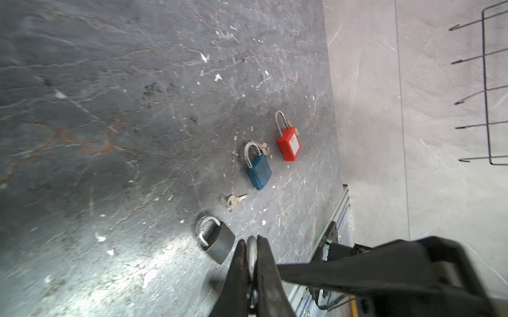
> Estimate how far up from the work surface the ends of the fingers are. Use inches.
~4.1 inches
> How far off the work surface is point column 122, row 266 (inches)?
~0.0 inches
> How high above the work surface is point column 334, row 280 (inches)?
~5.4 inches
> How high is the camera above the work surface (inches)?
~6.5 inches
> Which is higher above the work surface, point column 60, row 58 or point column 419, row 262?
Point column 419, row 262
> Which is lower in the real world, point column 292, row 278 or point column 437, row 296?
Point column 292, row 278
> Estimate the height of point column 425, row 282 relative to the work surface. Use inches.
~6.8 inches
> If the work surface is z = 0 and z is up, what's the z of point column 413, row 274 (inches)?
~6.6 inches
